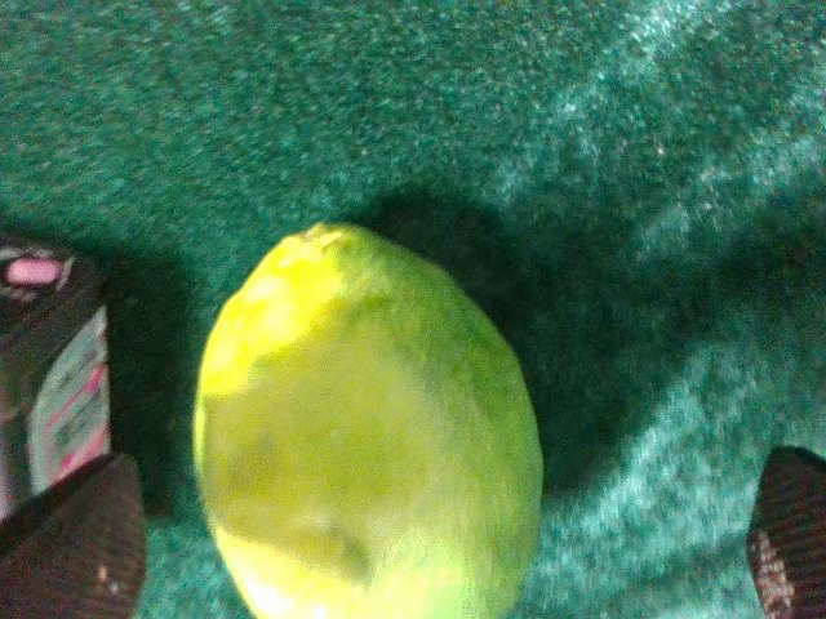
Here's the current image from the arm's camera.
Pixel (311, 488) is 2 in above the tabletop.
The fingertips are 2 in off the tabletop.
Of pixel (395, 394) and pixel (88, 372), pixel (88, 372) is lower.
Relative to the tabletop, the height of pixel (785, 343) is 0 in.
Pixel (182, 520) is 0 in above the tabletop.
